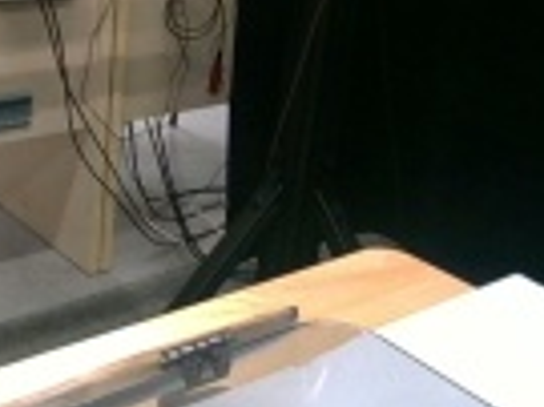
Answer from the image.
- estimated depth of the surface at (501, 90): 1488 millimetres
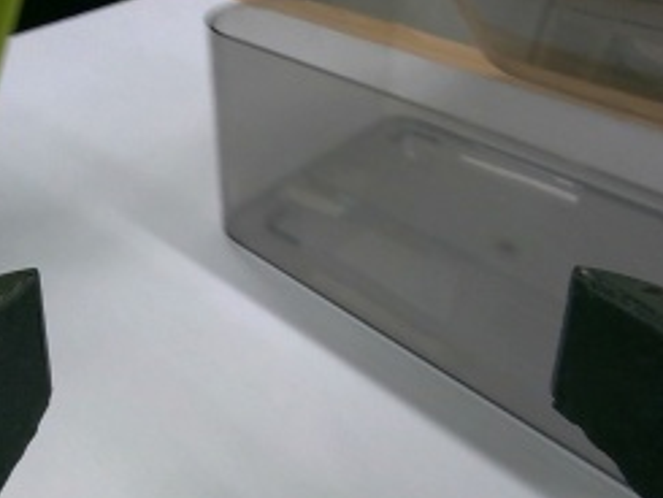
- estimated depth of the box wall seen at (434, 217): 192 millimetres
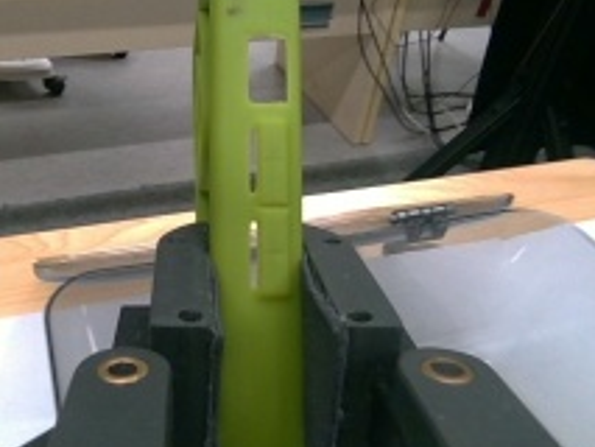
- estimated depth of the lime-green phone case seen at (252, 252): 96 millimetres
